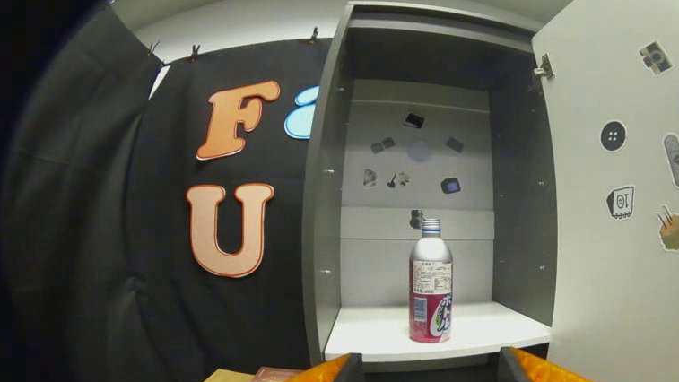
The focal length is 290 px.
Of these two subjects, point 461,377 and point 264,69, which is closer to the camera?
point 461,377

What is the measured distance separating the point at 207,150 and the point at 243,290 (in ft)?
1.733

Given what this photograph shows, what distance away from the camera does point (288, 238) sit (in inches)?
32.69

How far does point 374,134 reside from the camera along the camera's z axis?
691mm

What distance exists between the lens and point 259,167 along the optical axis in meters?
0.887

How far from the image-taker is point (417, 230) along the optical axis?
63.4 centimetres

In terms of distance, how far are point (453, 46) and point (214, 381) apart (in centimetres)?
119.9

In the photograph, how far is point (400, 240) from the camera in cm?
63.4

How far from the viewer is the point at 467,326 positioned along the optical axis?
0.402 m

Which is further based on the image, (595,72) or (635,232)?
(595,72)

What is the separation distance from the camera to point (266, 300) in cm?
80.6

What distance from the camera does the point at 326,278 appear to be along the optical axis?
1.405ft

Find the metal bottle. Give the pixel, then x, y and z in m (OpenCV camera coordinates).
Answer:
(430,282), at (0.124, 0.146, 0.366)

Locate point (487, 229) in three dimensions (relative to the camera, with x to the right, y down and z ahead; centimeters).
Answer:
(35.3, 10.1, 61.6)

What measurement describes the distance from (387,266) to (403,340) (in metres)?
0.261

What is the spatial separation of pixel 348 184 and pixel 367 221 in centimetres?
10.7

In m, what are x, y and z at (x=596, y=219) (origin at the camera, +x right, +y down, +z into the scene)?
(0.311, 0.030, 0.248)

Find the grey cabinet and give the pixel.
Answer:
[325, 195]
